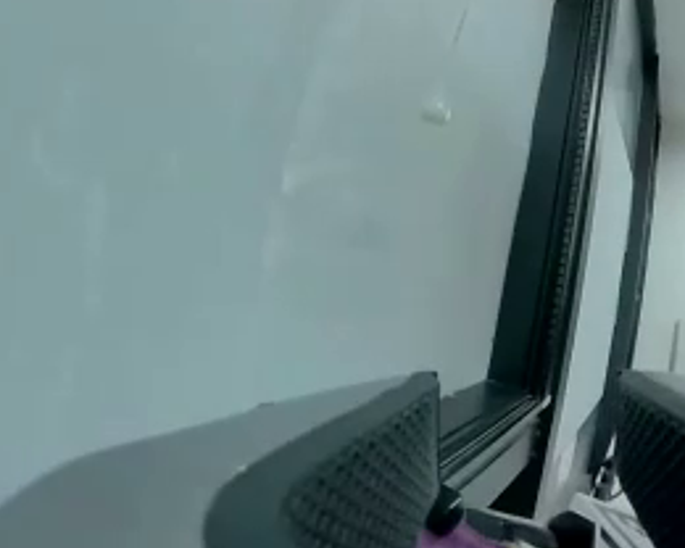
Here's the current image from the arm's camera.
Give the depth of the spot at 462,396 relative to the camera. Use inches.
20.8 inches
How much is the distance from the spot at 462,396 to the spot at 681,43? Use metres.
2.689 metres
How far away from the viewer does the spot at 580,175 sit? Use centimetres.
50.2 centimetres
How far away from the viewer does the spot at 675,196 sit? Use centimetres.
248.1 centimetres
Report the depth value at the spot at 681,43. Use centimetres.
158.2 centimetres
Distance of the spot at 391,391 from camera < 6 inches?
Yep
